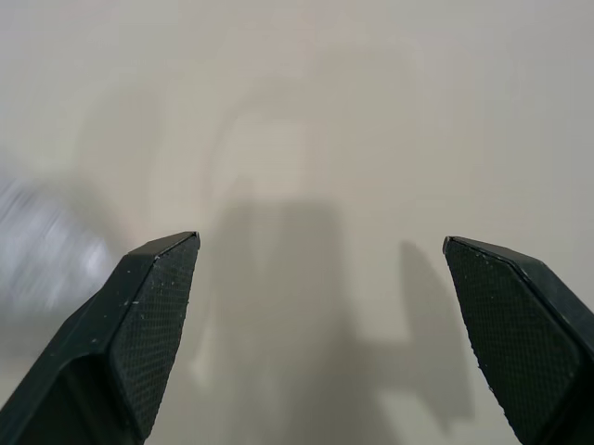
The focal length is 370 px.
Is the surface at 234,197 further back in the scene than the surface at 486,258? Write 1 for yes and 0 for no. 1
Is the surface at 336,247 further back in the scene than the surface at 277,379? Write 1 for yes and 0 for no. 1
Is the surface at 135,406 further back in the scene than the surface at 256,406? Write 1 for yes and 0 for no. 0
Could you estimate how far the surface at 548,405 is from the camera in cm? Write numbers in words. six centimetres
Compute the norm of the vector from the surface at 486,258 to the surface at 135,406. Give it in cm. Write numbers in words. eight centimetres
